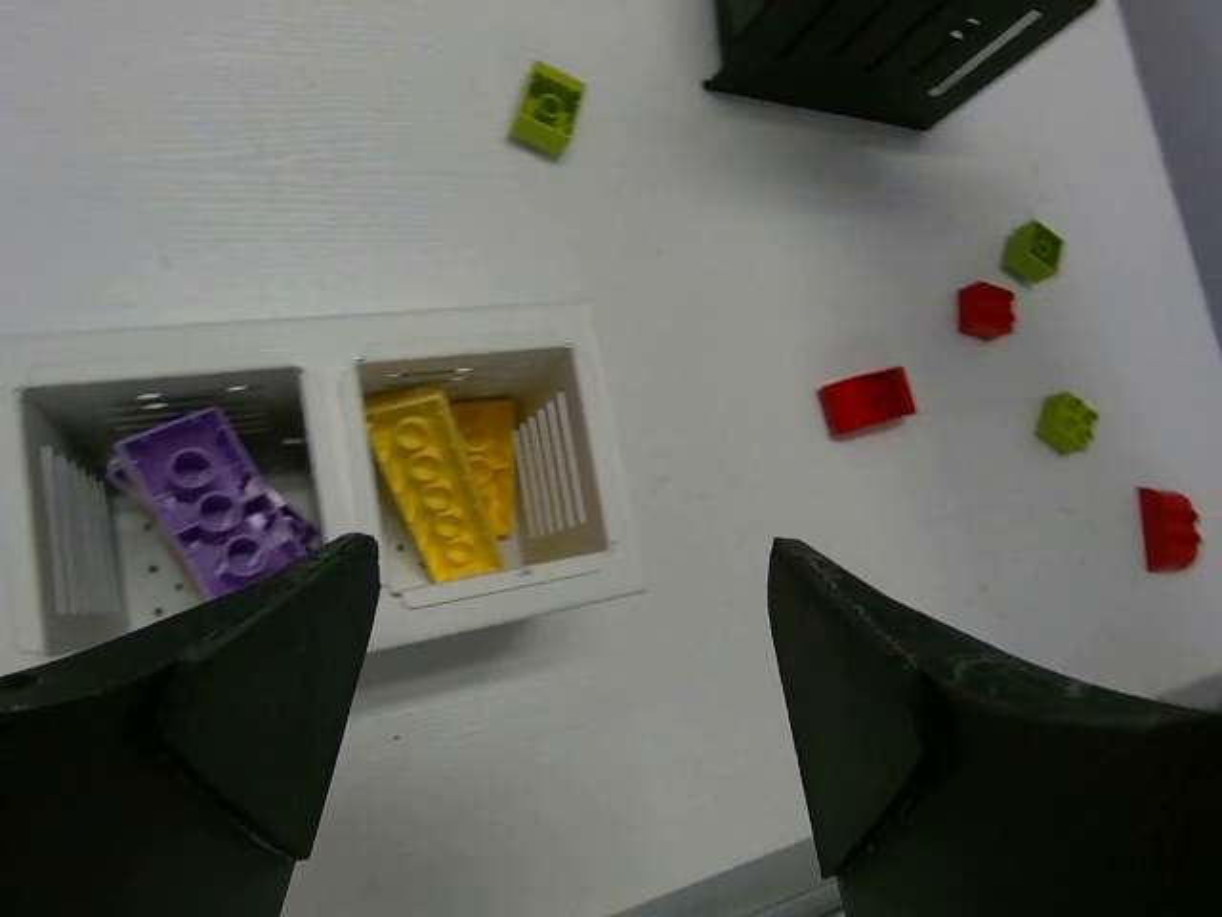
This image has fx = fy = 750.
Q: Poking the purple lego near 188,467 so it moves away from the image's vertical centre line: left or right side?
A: right
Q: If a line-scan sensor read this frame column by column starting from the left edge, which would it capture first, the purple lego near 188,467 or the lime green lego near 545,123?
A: the purple lego
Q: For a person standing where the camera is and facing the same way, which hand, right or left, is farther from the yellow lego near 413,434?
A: right
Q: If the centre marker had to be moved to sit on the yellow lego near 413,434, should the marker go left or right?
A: left
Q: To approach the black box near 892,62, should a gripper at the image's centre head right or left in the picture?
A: right
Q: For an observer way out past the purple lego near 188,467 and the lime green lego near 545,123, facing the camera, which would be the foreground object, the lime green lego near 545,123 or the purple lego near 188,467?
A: the lime green lego
